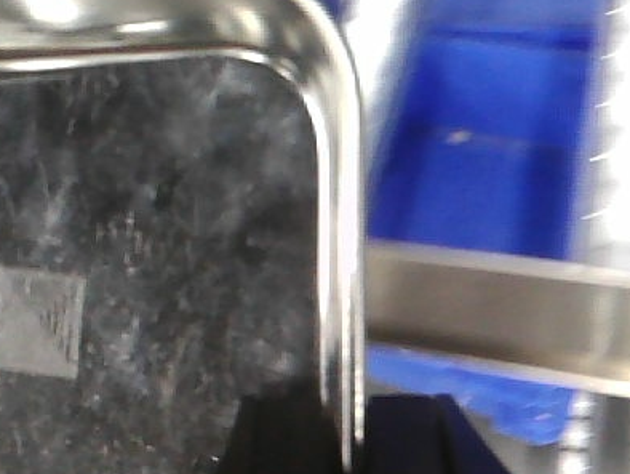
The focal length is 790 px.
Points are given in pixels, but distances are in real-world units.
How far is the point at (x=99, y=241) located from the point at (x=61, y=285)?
1.2cm.
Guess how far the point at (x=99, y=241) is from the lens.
16.0cm.
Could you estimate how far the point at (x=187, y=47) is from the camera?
15.6cm.
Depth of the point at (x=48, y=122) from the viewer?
16.4cm.
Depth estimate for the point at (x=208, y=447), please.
15.4cm.
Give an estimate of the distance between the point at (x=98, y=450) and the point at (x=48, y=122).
6.7cm.
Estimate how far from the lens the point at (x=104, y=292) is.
15.8cm.
